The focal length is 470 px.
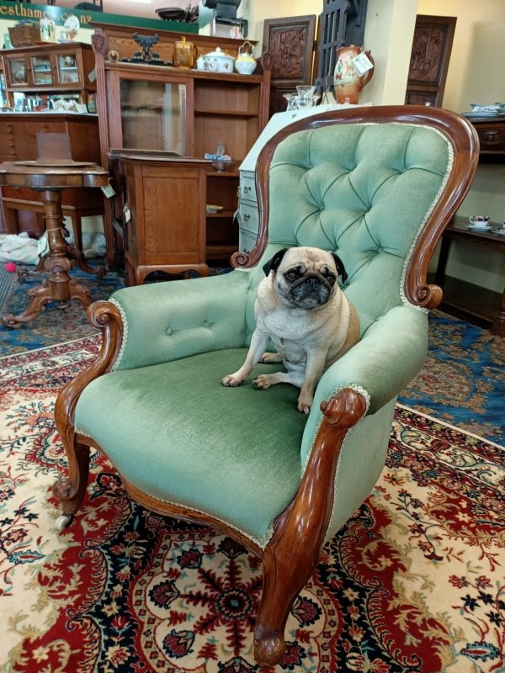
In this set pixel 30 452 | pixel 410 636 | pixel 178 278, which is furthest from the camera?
pixel 178 278

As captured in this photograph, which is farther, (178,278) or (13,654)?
(178,278)

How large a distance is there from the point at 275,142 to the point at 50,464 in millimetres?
1428

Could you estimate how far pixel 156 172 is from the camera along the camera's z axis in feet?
10.1

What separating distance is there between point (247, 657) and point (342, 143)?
4.78 ft

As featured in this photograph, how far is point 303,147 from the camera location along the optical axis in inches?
62.2

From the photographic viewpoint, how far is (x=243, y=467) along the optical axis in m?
0.97

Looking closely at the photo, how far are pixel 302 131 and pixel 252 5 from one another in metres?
3.77

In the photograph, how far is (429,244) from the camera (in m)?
1.30

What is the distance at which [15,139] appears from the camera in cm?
516

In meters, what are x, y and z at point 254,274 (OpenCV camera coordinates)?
(0.01, -0.22, 1.63)

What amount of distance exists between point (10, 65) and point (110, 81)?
3225 millimetres

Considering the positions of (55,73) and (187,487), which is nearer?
(187,487)

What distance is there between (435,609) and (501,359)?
197cm

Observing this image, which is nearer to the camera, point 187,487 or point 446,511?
point 187,487

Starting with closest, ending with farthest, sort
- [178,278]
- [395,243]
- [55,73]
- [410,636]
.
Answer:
[410,636], [395,243], [178,278], [55,73]

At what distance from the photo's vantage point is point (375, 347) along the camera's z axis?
1.02 metres

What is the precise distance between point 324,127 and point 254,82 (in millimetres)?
3208

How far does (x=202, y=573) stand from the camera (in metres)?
1.31

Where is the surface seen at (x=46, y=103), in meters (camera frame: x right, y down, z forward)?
(-2.56, -2.90, 5.80)

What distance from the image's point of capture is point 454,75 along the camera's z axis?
454 cm

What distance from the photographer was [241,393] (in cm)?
124

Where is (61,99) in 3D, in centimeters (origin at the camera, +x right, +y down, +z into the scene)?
(-227, -282, 555)
